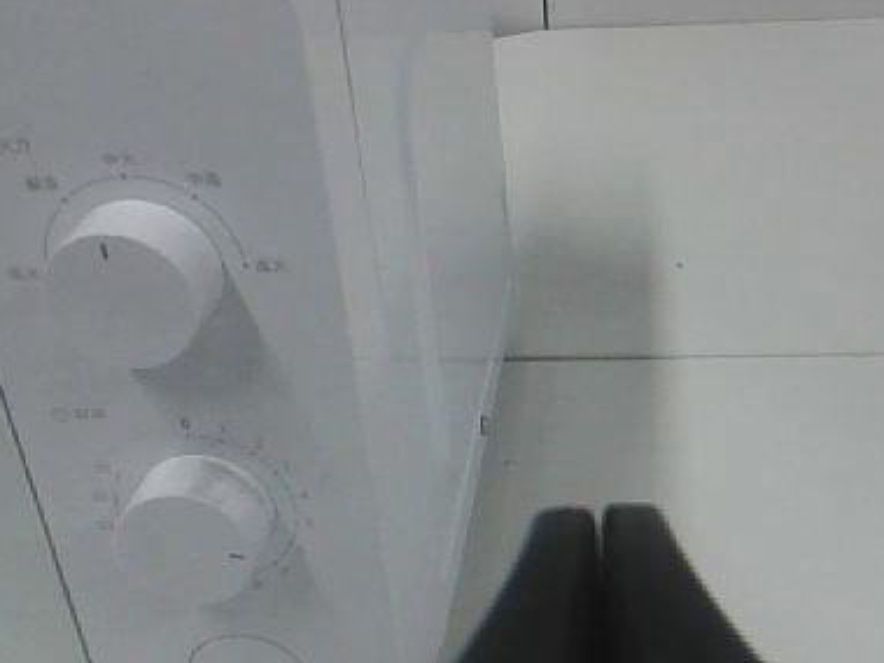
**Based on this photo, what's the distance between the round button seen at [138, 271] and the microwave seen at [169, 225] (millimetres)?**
About 10 mm.

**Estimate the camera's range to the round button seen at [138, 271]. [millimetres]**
About 220 mm.

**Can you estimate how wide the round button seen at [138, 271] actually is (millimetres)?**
About 29 mm.

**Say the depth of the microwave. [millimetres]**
About 222 mm.

